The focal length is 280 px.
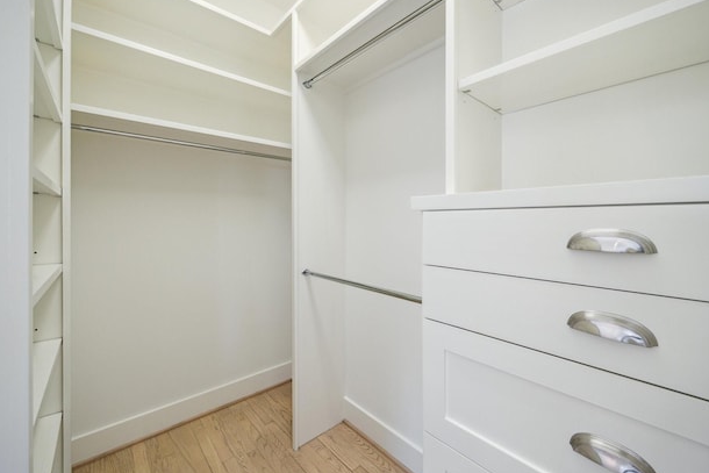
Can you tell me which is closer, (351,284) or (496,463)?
(496,463)

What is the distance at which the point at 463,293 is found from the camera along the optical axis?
28.0 inches

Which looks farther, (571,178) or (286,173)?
(286,173)

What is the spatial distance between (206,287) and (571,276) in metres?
1.79

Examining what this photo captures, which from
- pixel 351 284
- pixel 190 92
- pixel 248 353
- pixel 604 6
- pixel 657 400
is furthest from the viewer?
pixel 248 353

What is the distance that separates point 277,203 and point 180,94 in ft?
2.70

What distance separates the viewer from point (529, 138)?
94cm

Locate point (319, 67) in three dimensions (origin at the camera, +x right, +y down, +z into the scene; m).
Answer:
(-0.18, -0.84, 1.39)

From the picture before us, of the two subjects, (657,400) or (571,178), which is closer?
(657,400)

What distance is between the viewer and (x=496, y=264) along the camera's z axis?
65 centimetres

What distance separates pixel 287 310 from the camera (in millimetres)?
2083

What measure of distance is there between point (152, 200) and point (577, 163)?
6.24 feet

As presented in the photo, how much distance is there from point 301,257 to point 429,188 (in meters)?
0.72

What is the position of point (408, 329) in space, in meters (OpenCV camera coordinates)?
(0.26, 0.45, 1.40)

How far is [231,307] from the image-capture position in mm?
1832

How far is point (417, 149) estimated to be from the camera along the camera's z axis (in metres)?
1.34

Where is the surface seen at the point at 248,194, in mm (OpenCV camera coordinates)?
(-703, -277, 1847)

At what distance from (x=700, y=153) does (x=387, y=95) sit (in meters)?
1.13

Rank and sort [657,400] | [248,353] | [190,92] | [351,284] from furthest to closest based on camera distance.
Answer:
1. [248,353]
2. [190,92]
3. [351,284]
4. [657,400]

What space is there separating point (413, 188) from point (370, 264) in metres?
0.47

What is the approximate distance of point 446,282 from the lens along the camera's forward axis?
743 millimetres

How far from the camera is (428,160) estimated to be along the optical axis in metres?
1.30

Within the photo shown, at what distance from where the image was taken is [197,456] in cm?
143
